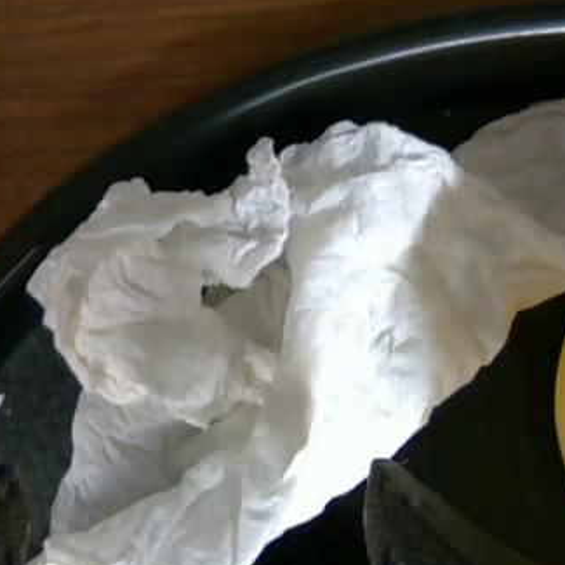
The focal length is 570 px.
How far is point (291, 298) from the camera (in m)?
0.113
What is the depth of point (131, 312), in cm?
11.8
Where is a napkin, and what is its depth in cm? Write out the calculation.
Location: (322, 343)
Opposite edges: (220, 192), (418, 429)
Size in pixels = sqrt((418 - 220)^2 + (429 - 192)^2) = 309 px
True size: about 6.4 cm
Depth = focal length * true size / size in pixels = 570 * 6.4 / 309 = 11.8 cm
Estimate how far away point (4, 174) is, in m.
0.158
